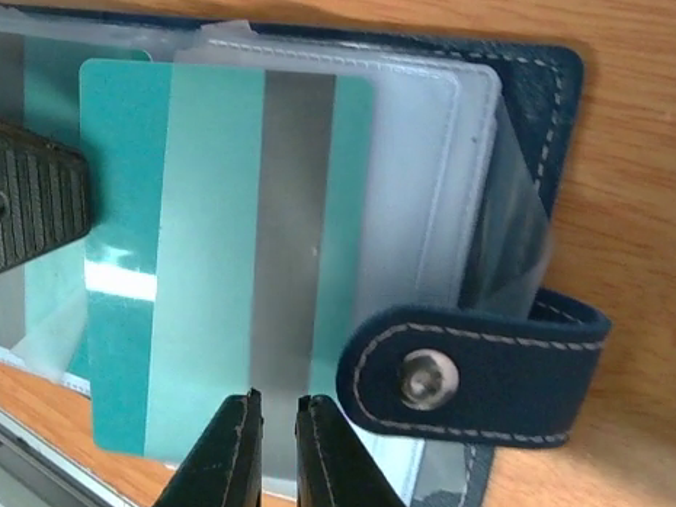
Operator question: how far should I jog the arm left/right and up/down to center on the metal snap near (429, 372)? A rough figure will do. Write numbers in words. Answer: two centimetres right and one centimetre up
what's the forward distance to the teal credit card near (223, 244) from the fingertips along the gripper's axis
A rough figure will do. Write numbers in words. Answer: three centimetres
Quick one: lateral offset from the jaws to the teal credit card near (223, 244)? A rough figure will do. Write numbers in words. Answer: one centimetre left
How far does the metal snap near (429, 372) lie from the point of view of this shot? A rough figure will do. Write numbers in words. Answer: nine centimetres
